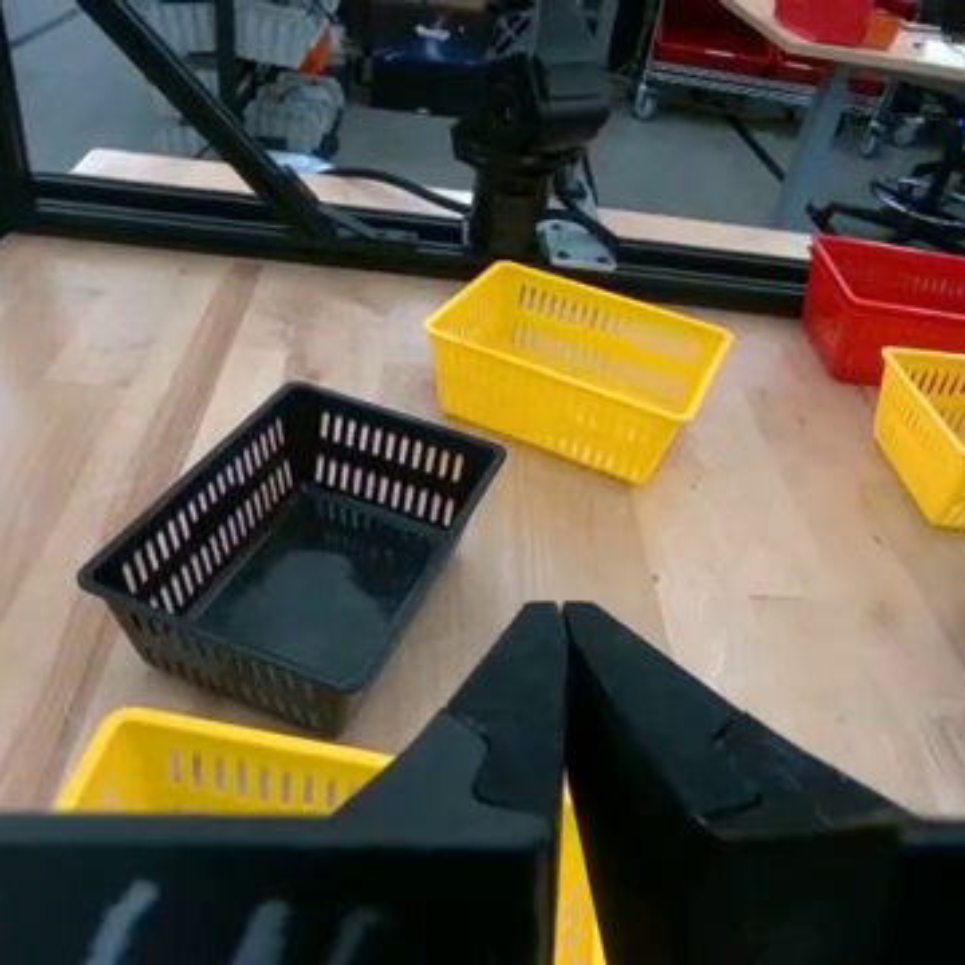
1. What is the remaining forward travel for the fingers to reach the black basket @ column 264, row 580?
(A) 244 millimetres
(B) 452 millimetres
(A)
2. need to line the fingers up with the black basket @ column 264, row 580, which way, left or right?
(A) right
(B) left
(B)
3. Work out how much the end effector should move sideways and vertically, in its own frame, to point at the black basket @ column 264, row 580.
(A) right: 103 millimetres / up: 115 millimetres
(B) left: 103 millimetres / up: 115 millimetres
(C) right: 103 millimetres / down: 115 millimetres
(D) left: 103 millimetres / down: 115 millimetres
(D)
